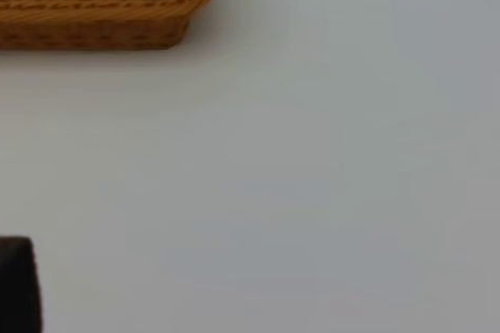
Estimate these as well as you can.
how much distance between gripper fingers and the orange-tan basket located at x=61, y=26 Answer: Approximately 43.2 centimeters.
